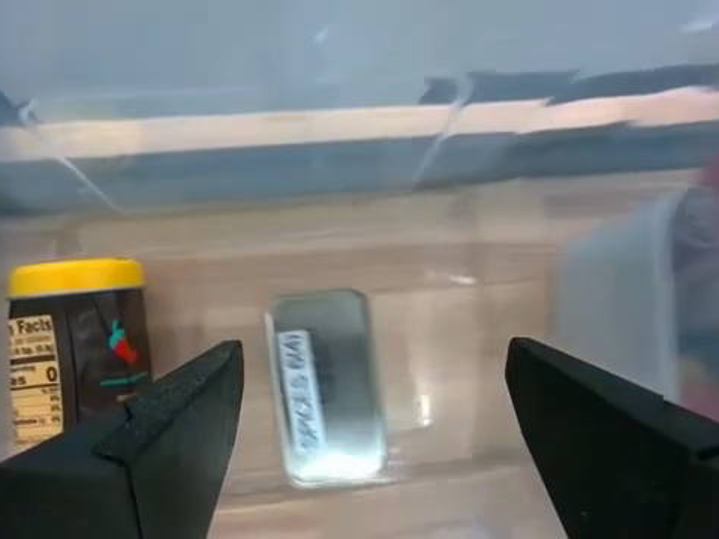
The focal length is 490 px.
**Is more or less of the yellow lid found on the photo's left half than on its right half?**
more

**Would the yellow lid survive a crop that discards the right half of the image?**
yes

